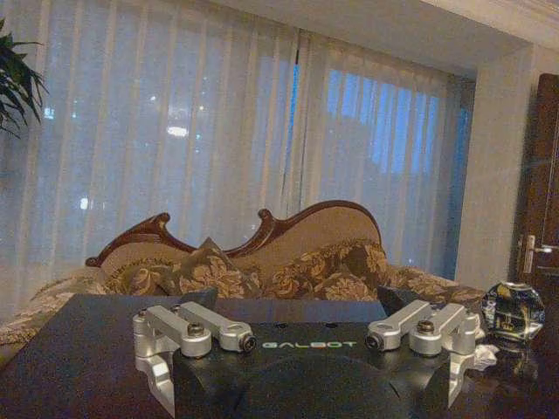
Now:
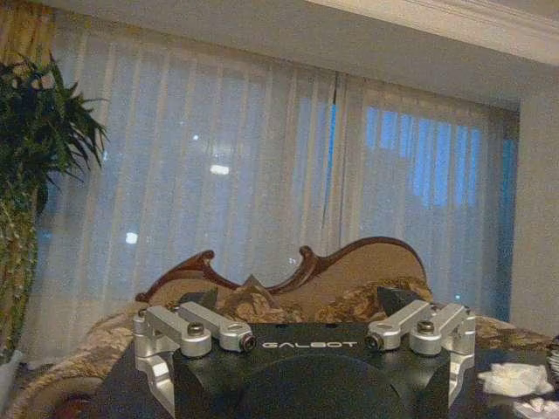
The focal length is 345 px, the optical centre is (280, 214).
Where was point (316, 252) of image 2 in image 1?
[275, 215]
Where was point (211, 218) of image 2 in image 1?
[167, 181]
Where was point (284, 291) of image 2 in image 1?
[242, 254]
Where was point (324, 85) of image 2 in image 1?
[287, 44]
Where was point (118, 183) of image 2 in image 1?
[62, 141]
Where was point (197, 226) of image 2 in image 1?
[152, 189]
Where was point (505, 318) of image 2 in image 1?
[451, 276]
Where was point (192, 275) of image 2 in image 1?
[146, 238]
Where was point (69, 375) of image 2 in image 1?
[6, 342]
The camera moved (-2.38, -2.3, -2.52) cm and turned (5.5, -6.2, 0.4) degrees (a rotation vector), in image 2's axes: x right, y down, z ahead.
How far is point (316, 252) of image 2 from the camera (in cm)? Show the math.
Same point in image 1: (275, 215)
Lens distortion: small
Corrected for the turn = (275, 215) rotated by (-5.5, 6.2, -0.4) degrees = (313, 248)
Parallax in y = 248 − 252 = -4 px, too small to triangulate
Depth ≈ 269.7 cm
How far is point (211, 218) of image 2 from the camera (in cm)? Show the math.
Same point in image 1: (167, 181)
Lens distortion: small
Corrected for the turn = (167, 181) rotated by (-5.5, 6.2, -0.4) degrees = (207, 215)
Parallax in x = 207 − 211 = -4 px, too small to triangulate
Depth ≈ 256.8 cm
